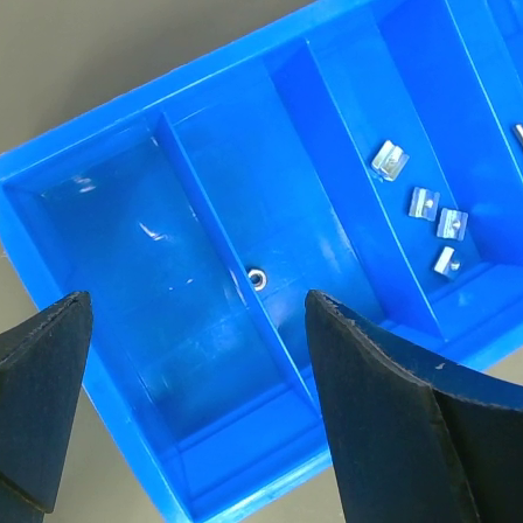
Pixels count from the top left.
### How wide is the small square nut near (389, 161) where the fingers would close on it?
I'd put it at 2.0 cm.

